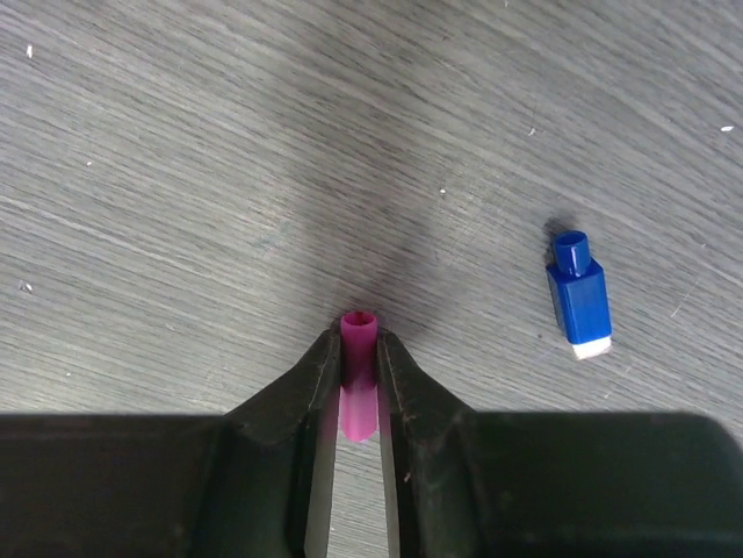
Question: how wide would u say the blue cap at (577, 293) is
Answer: 15 millimeters

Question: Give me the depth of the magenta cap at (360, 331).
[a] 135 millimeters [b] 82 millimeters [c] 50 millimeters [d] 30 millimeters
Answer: [a] 135 millimeters

